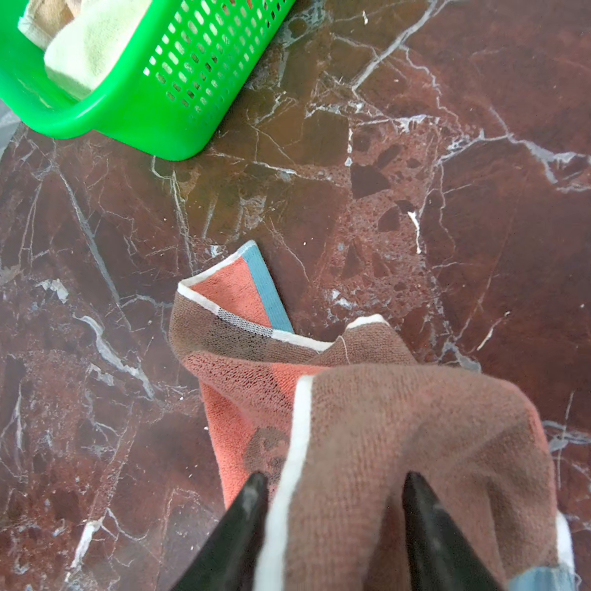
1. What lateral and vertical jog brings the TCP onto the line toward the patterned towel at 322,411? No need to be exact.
That's 0 centimeters left and 1 centimeter up.
